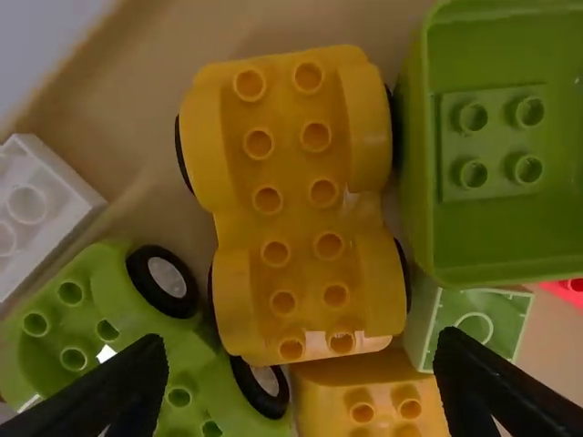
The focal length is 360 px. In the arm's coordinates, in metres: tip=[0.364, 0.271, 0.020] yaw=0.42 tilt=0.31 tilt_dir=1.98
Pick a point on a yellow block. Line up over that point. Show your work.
Yellow block: pixel (373, 401)
Going straight down, the gripper lands at: (300, 328)
Error right in the image ≈ 0.026 m
Error up in the image ≈ -0.032 m
Image right, in the arm's axes = (cos(yaw), sin(yaw)) = (cos(0.42), sin(0.42)) = (0.913, 0.408)
Image up, in the arm's axes = (-sin(yaw), cos(yaw)) = (-0.408, 0.913)
Move = error right × image right + error up × image up = 0.026 × (0.913, 0.408) + (-0.032) × (-0.408, 0.913) = (0.037, -0.019) m
Target = tip + move = (0.364, 0.271) + (0.037, -0.019) = (0.401, 0.252) m
Distance to move = √(0.037² + (-0.019)²) = 0.042 m
Lined up before the move (within 0.02 m)? 0.042 ≥ 0.02, so no
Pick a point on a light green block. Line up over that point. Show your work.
Light green block: pixel (469, 322)
Going straight down, the gripper lands at: (300, 328)
Error right in the image ≈ 0.057 m
Error up in the image ≈ -0.003 m
Image right, in the arm's axes = (cos(yaw), sin(yaw)) = (cos(0.42), sin(0.42)) = (0.913, 0.408)
Image up, in the arm's axes = (-sin(yaw), cos(yaw)) = (-0.408, 0.913)
Move = error right × image right + error up × image up = 0.057 × (0.913, 0.408) + (-0.003) × (-0.408, 0.913) = (0.053, 0.021) m
Target = tip + move = (0.364, 0.271) + (0.053, 0.021) = (0.417, 0.292) m
Distance to move = √(0.053² + 0.021²) = 0.057 m
Lined up before the move (within 0.02 m)? 0.057 ≥ 0.02, so no
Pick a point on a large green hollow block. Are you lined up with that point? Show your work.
Large green hollow block: pixel (496, 228)
Going straight down, the gripper lands at: (300, 328)
Error right in the image ≈ 0.055 m
Error up in the image ≈ 0.031 m
Image right, in the arm's axes = (cos(yaw), sin(yaw)) = (cos(0.42), sin(0.42)) = (0.913, 0.408)
Image up, in the arm's axes = (-sin(yaw), cos(yaw)) = (-0.408, 0.913)
Move = error right × image right + error up × image up = 0.055 × (0.913, 0.408) + 0.031 × (-0.408, 0.913) = (0.038, 0.051) m
Target = tip + move = (0.364, 0.271) + (0.038, 0.051) = (0.402, 0.322) m
Distance to move = √(0.038² + 0.051²) = 0.064 m
Lined up (within 0.02 m)? 0.064 ≥ 0.02, so no
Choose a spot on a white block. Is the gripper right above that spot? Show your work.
White block: pixel (41, 205)
Going straight down, the gripper lands at: (300, 328)
Error right in the image ≈ -0.087 m
Error up in the image ≈ 0.037 m
Image right, in the arm's axes = (cos(yaw), sin(yaw)) = (cos(0.42), sin(0.42)) = (0.913, 0.408)
Image up, in the arm's axes = (-sin(yaw), cos(yaw)) = (-0.408, 0.913)
Move = error right × image right + error up × image up = -0.087 × (0.913, 0.408) + 0.037 × (-0.408, 0.913) = (-0.095, -0.002) m
Target = tip + move = (0.364, 0.271) + (-0.095, -0.002) = (0.269, 0.269) m
Distance to move = √((-0.095)² + (-0.002)²) = 0.095 m
Lined up (within 0.02 m)? 0.095 ≥ 0.02, so no
